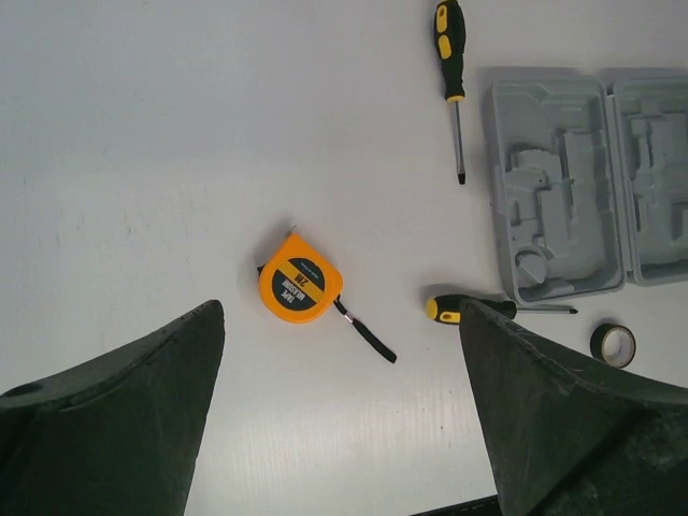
Query: Tell me the sideways distance I'd have to cover to line up with the grey tool case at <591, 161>. Answer in a sentence.
Result: The left/right displacement of the grey tool case relative to the tool tip is 9.4 in to the right.
Query: Tell me the sideways distance I'd have to cover to line up with the black-and-orange screwdriver at <449, 24>. Answer in a sentence.
Result: The left/right displacement of the black-and-orange screwdriver at <449, 24> relative to the tool tip is 3.6 in to the right.
Query: Tell me the sideways distance I'd have to cover to line up with the tape measure at <299, 284>. Answer in a sentence.
Result: The left/right displacement of the tape measure at <299, 284> relative to the tool tip is 1.3 in to the left.
Query: How deep is the tape measure at <299, 284> relative to the fingertips, in the gripper's pointing direction? Answer in a sentence.
Result: In the pointing direction, the distance still to close between the jaws and the tape measure at <299, 284> is 4.3 in.
Query: Compute the distance along the gripper's forward axis from the finger tips to the black-and-orange screwdriver at <449, 24>. Answer in a sentence.
Result: Projected onto the approach axis, the distance from the fingertips to the black-and-orange screwdriver at <449, 24> comes to 11.7 in.
